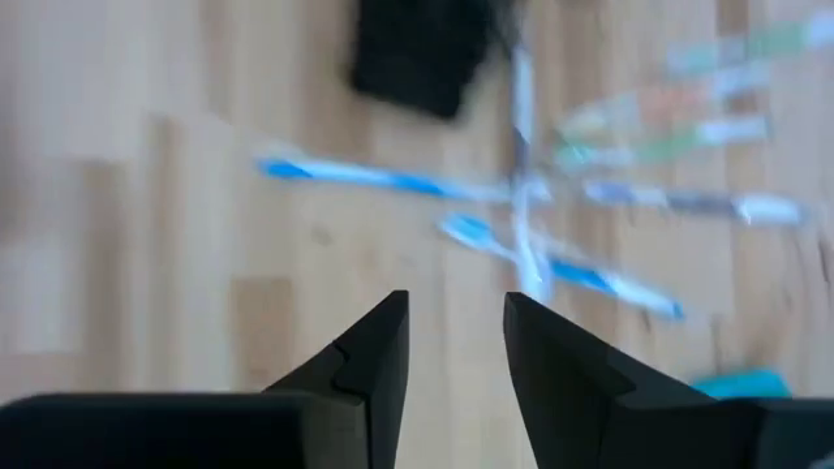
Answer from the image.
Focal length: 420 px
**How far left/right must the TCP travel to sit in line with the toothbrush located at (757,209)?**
24.3 centimetres right

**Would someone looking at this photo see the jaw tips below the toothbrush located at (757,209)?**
yes

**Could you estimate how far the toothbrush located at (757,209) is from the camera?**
approx. 31.2 centimetres

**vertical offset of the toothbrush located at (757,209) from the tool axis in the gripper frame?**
3.5 centimetres down

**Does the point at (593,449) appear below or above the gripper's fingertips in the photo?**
below

